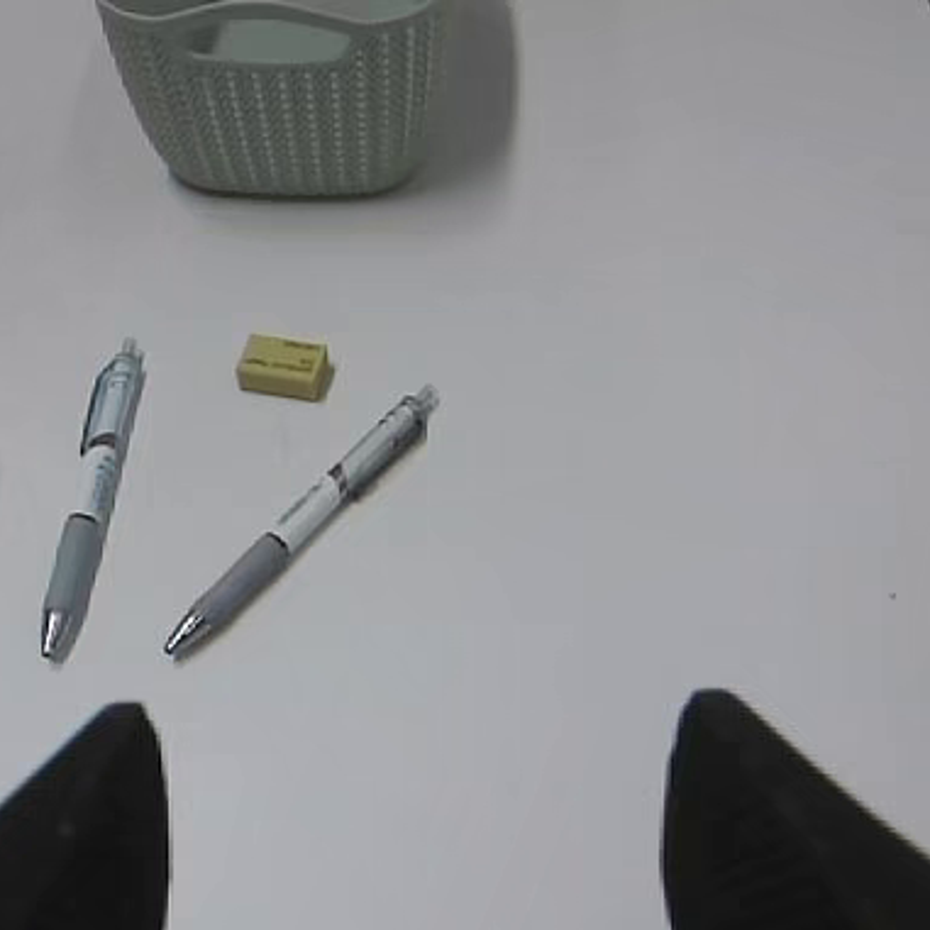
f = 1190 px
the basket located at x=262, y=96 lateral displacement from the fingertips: Left: 5.6 cm
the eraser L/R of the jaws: Left
